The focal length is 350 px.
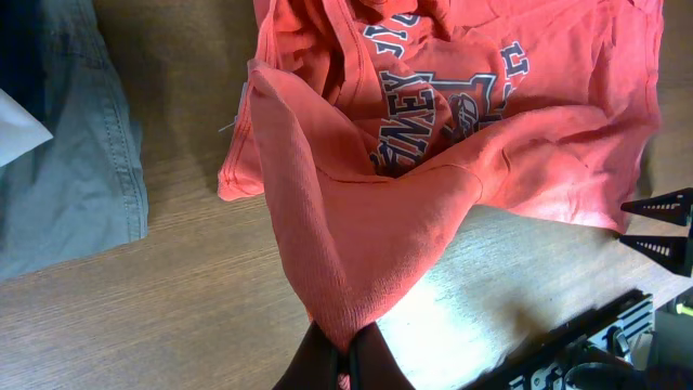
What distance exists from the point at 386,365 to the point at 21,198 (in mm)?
232

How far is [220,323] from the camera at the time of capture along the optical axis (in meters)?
0.303

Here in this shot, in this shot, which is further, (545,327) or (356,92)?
(545,327)

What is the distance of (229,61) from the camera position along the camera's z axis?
0.278 m

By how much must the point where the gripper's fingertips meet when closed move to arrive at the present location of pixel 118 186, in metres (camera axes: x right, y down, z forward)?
(-0.145, -0.039, 0.126)

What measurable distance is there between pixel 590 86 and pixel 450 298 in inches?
13.50

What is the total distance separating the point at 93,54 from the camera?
213mm

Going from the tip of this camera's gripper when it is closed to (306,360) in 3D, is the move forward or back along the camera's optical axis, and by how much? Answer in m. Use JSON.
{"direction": "back", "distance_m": 0.031}

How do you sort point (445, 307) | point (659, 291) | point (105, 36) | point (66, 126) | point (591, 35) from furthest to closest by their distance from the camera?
point (659, 291)
point (591, 35)
point (445, 307)
point (105, 36)
point (66, 126)

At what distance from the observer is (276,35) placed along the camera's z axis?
0.893 feet

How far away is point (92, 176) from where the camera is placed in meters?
0.211

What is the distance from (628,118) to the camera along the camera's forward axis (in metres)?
0.502

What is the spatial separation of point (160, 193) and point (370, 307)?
238mm

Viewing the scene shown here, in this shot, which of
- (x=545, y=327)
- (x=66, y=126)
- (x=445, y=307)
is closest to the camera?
(x=66, y=126)

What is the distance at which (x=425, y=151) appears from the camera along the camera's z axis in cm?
32.0

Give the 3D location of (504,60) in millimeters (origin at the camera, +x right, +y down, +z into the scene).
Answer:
(171, -148, 383)

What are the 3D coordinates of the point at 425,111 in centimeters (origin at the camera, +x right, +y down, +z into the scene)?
(7.0, -7.6, 31.6)

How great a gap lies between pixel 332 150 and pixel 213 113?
10.1 cm

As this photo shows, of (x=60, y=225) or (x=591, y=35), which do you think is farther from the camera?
(x=591, y=35)

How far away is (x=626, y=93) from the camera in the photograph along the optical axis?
488mm

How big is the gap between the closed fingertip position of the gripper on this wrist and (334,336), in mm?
21

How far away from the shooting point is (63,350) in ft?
0.844

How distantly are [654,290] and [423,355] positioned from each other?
1.645 feet

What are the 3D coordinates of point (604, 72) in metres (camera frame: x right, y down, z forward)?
(0.342, -0.164, 0.462)

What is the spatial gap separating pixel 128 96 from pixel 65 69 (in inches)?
2.06

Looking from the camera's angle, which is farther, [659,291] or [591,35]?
[659,291]

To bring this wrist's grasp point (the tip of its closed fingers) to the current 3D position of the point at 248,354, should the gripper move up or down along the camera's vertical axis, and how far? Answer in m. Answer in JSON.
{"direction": "down", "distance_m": 0.111}
